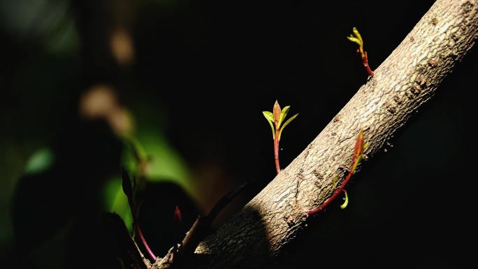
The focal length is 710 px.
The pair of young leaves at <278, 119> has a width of 2 centimeters.
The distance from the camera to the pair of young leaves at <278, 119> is 34 centimeters.
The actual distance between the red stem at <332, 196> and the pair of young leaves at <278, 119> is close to 5 centimeters.
